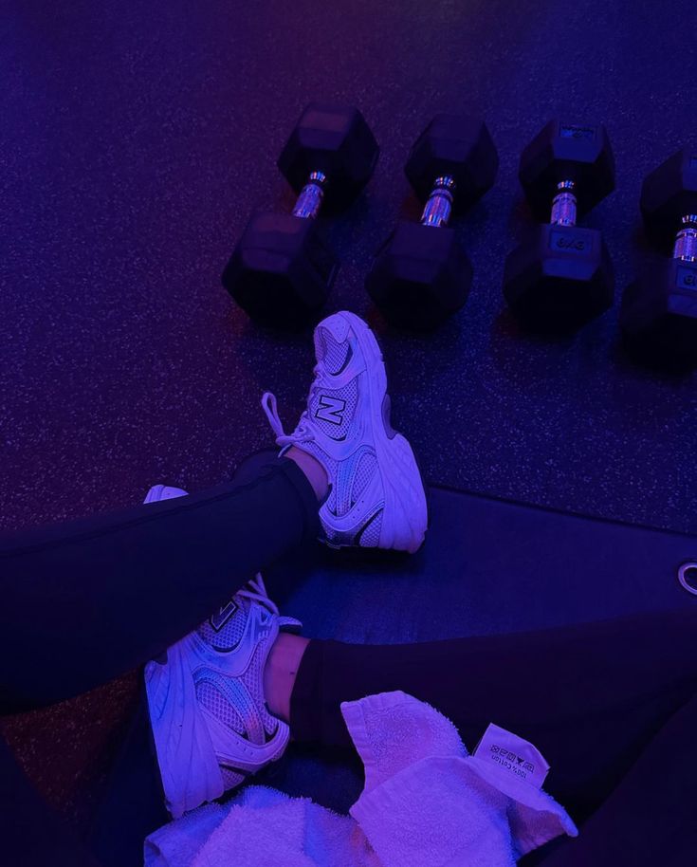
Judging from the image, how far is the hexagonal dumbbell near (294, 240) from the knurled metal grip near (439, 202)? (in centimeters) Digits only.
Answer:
18.8
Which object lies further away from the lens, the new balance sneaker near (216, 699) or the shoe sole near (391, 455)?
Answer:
shoe sole
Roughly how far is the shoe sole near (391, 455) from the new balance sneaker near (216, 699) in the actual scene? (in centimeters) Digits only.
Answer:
29.8
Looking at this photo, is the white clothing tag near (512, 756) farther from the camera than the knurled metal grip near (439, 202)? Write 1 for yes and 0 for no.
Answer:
0
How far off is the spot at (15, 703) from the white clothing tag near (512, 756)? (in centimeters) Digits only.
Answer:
36.7
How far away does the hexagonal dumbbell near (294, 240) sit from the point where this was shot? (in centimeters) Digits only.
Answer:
103.0
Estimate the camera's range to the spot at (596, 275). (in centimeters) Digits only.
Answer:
98.5
